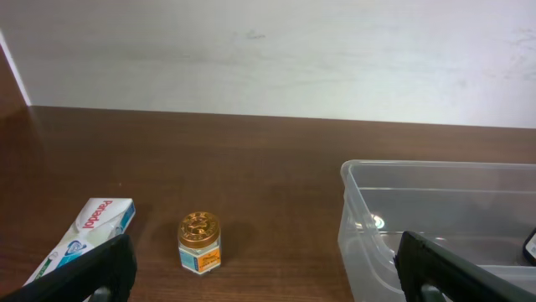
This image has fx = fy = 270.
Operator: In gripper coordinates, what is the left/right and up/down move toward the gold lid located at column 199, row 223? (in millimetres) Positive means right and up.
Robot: -68, -106
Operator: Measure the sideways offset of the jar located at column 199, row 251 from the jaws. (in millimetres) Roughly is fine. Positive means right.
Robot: -65
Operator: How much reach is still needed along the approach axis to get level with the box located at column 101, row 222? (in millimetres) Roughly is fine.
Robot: 150
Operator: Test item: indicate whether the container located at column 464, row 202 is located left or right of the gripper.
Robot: right
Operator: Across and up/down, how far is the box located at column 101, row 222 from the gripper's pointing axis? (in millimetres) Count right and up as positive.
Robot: -176, -119
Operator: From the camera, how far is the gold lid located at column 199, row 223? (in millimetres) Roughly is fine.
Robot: 264
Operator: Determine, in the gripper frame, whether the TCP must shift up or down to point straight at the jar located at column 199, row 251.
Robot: down
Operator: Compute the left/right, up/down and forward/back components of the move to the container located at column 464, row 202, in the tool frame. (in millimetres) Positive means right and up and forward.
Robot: 223, -115, 181
